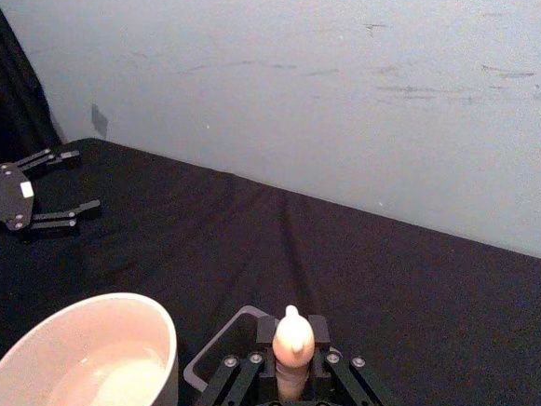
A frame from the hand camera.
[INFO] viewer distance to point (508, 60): 31 centimetres
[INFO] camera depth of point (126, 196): 59 centimetres
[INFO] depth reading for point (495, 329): 31 centimetres
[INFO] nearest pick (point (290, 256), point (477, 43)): point (477, 43)
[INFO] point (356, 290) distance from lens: 36 centimetres
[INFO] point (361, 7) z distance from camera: 36 centimetres
